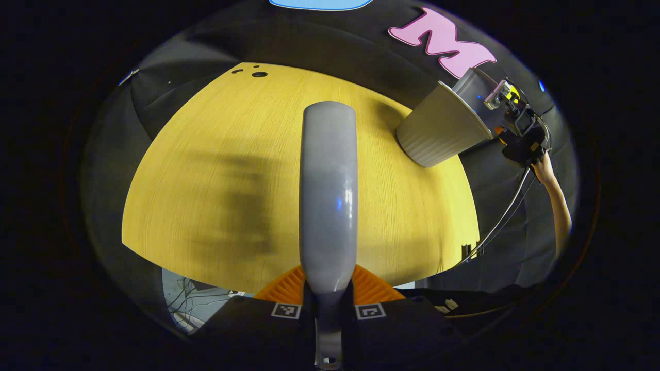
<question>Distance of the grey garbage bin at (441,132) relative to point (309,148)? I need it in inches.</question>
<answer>approximately 14.2 inches</answer>
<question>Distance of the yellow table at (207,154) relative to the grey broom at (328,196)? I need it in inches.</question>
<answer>approximately 9.0 inches</answer>
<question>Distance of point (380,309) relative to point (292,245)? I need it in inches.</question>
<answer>approximately 6.6 inches</answer>
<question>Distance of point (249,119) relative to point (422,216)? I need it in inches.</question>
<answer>approximately 17.1 inches</answer>
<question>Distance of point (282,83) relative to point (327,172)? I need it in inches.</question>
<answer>approximately 16.2 inches</answer>
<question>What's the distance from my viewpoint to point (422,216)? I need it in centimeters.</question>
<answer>approximately 33.5 centimeters</answer>
